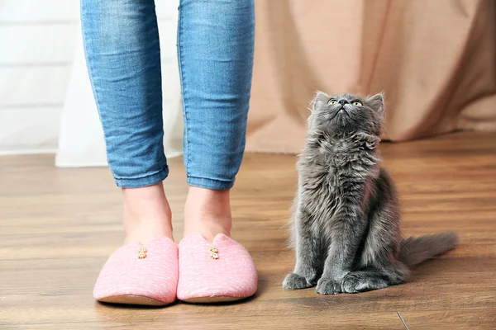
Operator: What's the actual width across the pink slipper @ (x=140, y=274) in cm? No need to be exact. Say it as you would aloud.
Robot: eleven centimetres
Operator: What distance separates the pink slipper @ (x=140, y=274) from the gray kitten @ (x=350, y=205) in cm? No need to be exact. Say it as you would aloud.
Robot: twenty-six centimetres
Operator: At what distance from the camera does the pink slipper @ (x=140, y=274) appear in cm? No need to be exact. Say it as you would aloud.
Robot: one hundred twenty-two centimetres
